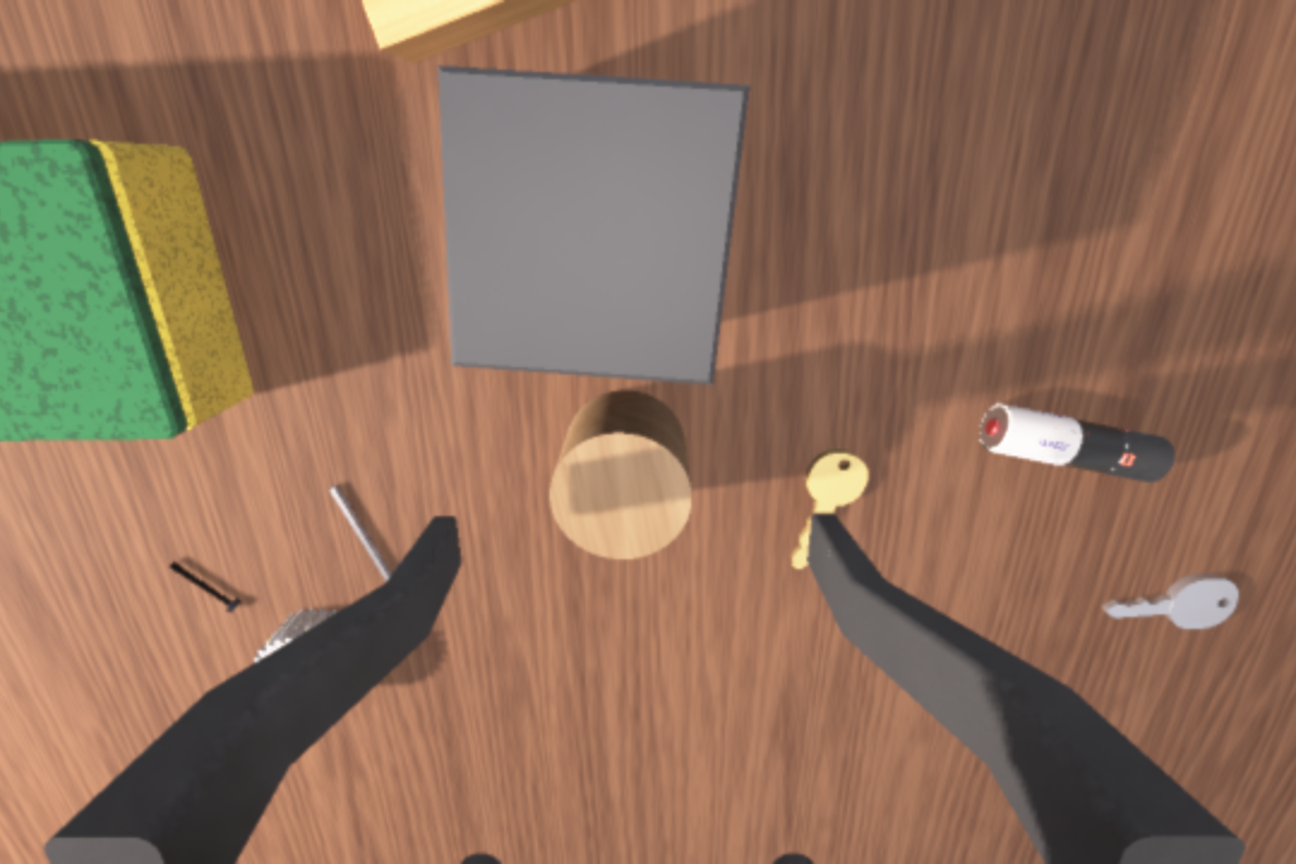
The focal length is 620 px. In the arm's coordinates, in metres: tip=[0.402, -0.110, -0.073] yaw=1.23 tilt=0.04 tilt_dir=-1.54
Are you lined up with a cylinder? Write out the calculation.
Cylinder: at (622, 476)
Where the gripper would land: (635, 510)
Offset right in the image ~ -0.003 m
Offset up in the image ~ 0.011 m
Image right, in the arm's axes = (cos(yaw), sin(yaw)) = (cos(1.23), sin(1.23)) = (0.334, 0.942)
Image up, in the arm's axes = (-sin(yaw), cos(yaw)) = (-0.942, 0.334)
Move = offset right * image right + offset up * image up = -0.003 * (0.334, 0.942) + 0.011 * (-0.942, 0.334) = (-0.011, 0.001) m
Target = tip + move = (0.402, -0.110) + (-0.011, 0.001) = (0.391, -0.109) m
Distance to move = sqrt((-0.011)**2 + 0.001**2) = 0.011 m
Lined up (within 0.02 m)? 0.011 < 0.02, so yes
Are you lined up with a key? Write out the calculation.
Key: at (831, 488)
Where the gripper would land: (635, 510)
Offset right in the image ~ 0.062 m
Offset up in the image ~ -0.009 m (measured parallel to the ground, though from here the point appears above the landing spot)
Image right, in the arm's axes = (cos(yaw), sin(yaw)) = (cos(1.23), sin(1.23)) = (0.334, 0.942)
Image up, in the arm's axes = (-sin(yaw), cos(yaw)) = (-0.942, 0.334)
Move = offset right * image right + offset up * image up = 0.062 * (0.334, 0.942) + (-0.009) * (-0.942, 0.334) = (0.029, 0.055) m
Target = tip + move = (0.402, -0.110) + (0.029, 0.055) = (0.431, -0.055) m
Distance to move = sqrt(0.029**2 + 0.055**2) = 0.062 m
Lined up (within 0.02 m)? 0.062 >= 0.02, so no
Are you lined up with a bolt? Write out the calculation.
Bolt: at (212, 591)
Where the gripper would land: (635, 510)
Offset right in the image ~ -0.156 m
Offset up in the image ~ -0.053 m
Image right, in the arm's axes = (cos(yaw), sin(yaw)) = (cos(1.23), sin(1.23)) = (0.334, 0.942)
Image up, in the arm's axes = (-sin(yaw), cos(yaw)) = (-0.942, 0.334)
Move = offset right * image right + offset up * image up = -0.156 * (0.334, 0.942) + (-0.053) * (-0.942, 0.334) = (-0.002, -0.165) m
Target = tip + move = (0.402, -0.110) + (-0.002, -0.165) = (0.400, -0.275) m
Distance to move = sqrt((-0.002)**2 + (-0.165)**2) = 0.165 m
Lined up (within 0.02 m)? 0.165 >= 0.02, so no
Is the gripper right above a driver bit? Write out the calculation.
Driver bit: at (361, 531)
Where the gripper would land: (635, 510)
Offset right in the image ~ -0.096 m
Offset up in the image ~ -0.026 m
Image right, in the arm's axes = (cos(yaw), sin(yaw)) = (cos(1.23), sin(1.23)) = (0.334, 0.942)
Image up, in the arm's axes = (-sin(yaw), cos(yaw)) = (-0.942, 0.334)
Move = offset right * image right + offset up * image up = -0.096 * (0.334, 0.942) + (-0.026) * (-0.942, 0.334) = (-0.008, -0.099) m
Target = tip + move = (0.402, -0.110) + (-0.008, -0.099) = (0.394, -0.209) m
Distance to move = sqrt((-0.008)**2 + (-0.099)**2) = 0.099 m
Lined up (within 0.02 m)? 0.099 >= 0.02, so no
